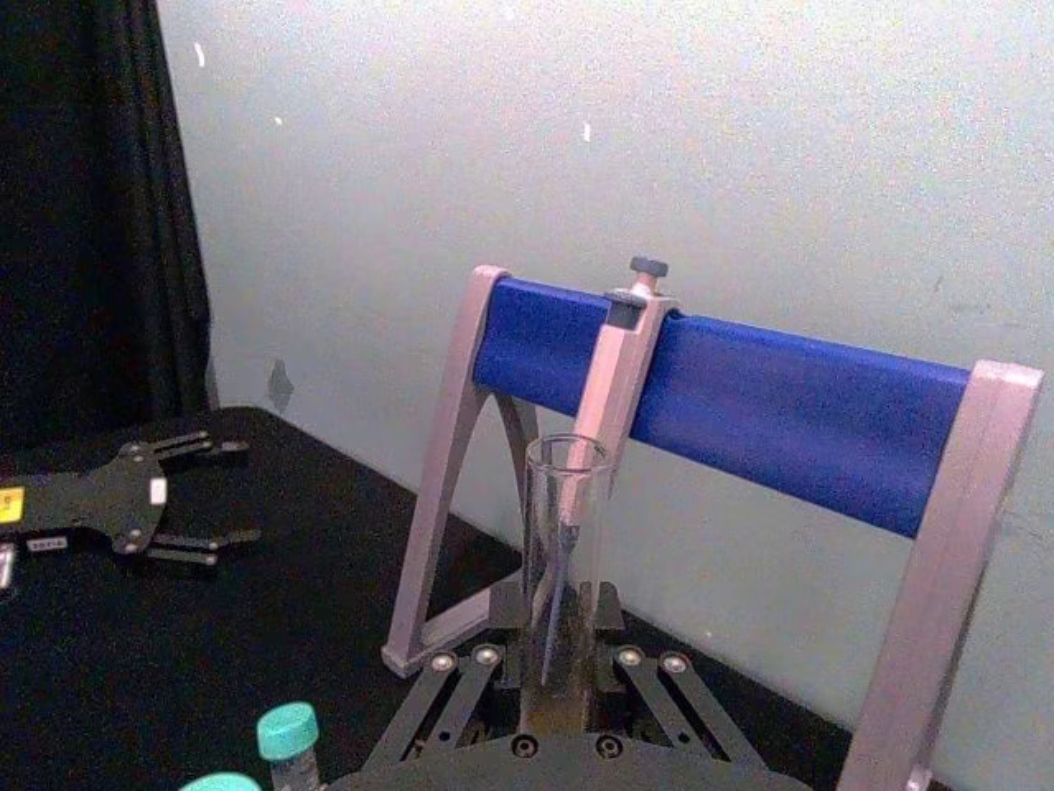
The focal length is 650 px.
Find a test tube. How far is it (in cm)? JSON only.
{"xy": [287, 732], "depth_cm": 24.5}
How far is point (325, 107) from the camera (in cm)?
66.4
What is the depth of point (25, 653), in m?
0.442
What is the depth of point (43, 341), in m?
0.875
